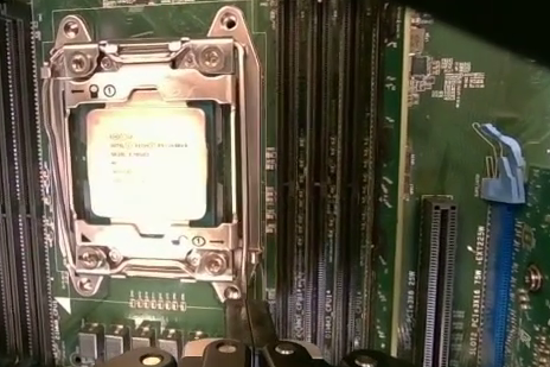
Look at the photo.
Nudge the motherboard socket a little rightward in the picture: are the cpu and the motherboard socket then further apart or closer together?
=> further apart
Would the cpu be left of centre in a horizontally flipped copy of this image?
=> no
